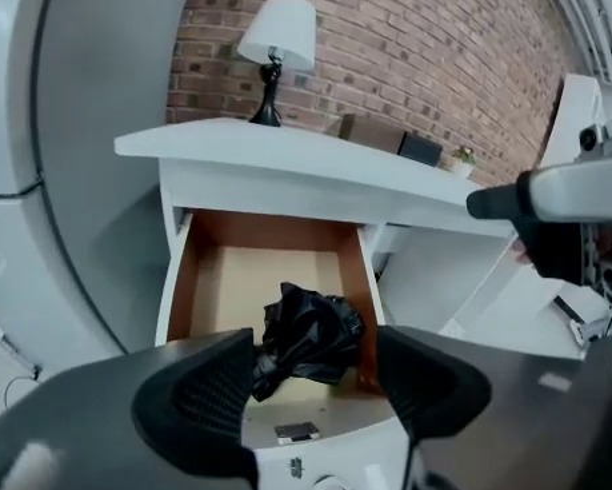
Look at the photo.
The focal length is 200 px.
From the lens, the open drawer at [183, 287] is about 25.9 cm away.
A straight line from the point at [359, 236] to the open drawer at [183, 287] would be 28.4 cm long.
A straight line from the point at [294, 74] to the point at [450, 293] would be 97.7 cm long.
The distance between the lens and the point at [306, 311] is 23.0 cm.
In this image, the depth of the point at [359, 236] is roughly 33.9 cm.
